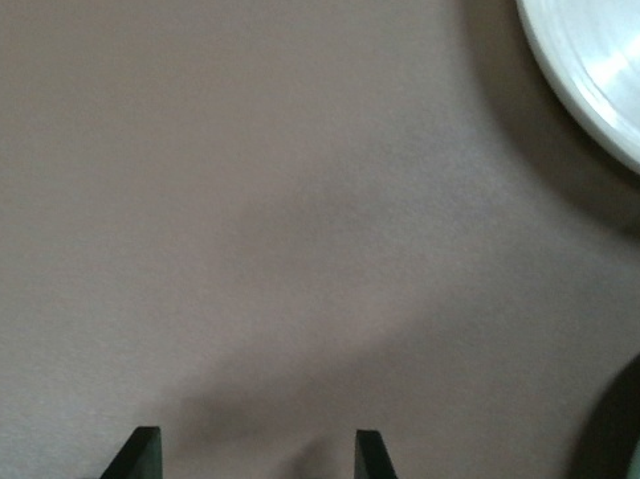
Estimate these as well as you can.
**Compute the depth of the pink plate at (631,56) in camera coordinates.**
21.3 centimeters

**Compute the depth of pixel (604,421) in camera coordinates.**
19.2 centimeters

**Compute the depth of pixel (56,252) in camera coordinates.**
18.4 centimeters

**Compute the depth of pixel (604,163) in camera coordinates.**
20.9 centimeters

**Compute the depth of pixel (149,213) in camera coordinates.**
18.9 centimeters

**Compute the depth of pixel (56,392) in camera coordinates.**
17.6 centimeters

